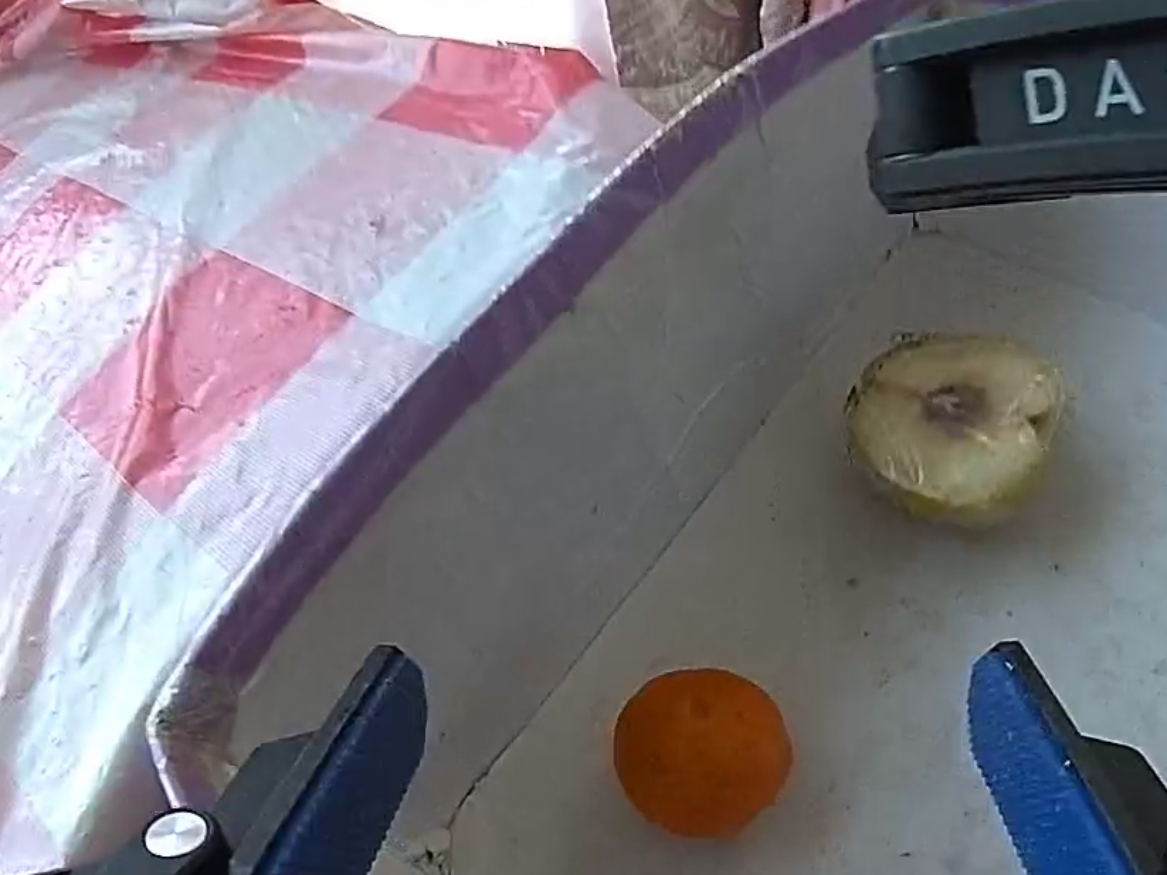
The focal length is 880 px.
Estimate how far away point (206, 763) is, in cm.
11.0
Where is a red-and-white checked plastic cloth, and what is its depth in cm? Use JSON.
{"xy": [2, 260], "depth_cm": 20.1}
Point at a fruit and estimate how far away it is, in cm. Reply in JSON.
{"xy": [704, 752], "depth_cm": 18.4}
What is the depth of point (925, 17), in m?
0.247
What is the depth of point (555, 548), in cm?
20.2
